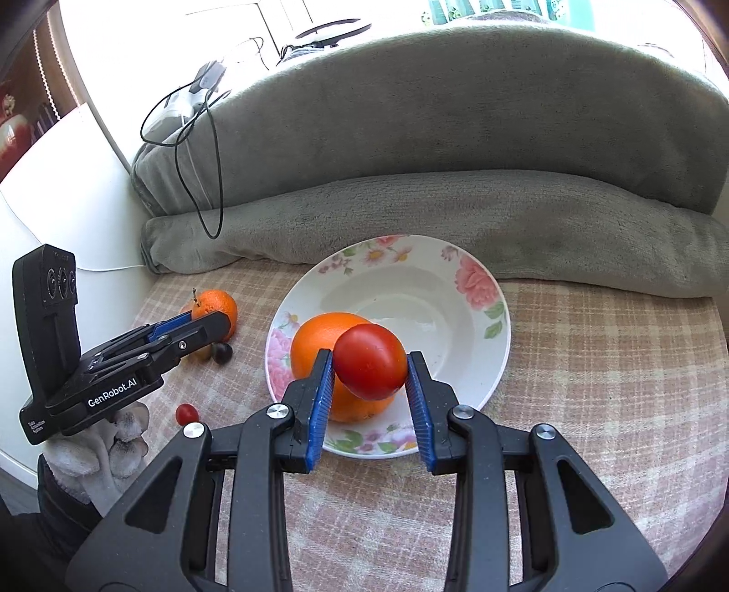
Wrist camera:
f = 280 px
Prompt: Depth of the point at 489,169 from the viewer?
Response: The camera is 20.2 centimetres from the point at 489,169.

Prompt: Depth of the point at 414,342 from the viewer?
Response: The camera is 20.6 centimetres from the point at 414,342.

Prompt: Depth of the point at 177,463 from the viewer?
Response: The camera is 4.9 centimetres from the point at 177,463.

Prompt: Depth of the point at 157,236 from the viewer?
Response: The camera is 39.3 centimetres from the point at 157,236.

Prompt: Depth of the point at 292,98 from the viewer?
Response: The camera is 20.1 centimetres from the point at 292,98.

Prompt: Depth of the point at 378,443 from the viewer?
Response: The camera is 14.5 centimetres from the point at 378,443.

